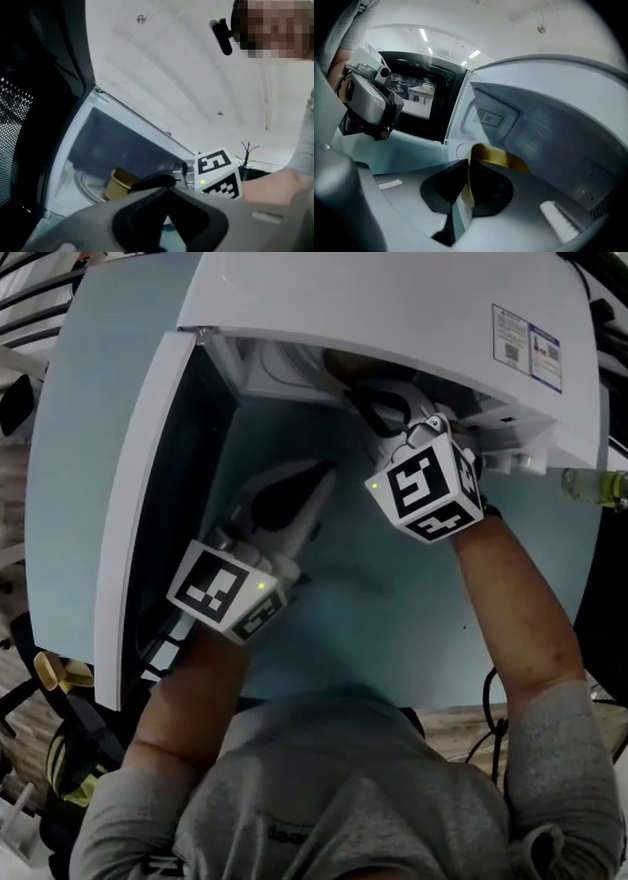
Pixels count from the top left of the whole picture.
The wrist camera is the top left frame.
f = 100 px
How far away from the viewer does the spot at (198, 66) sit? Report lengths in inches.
roughly 107.8 inches

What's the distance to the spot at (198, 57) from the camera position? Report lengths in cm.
roughly 249.3 centimetres

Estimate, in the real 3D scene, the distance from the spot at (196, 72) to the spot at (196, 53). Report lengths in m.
roughly 0.622 metres

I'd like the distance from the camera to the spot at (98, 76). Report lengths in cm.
roughly 418.9 centimetres

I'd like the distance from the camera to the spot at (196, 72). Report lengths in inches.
roughly 115.4 inches

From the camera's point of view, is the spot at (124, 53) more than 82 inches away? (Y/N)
Y

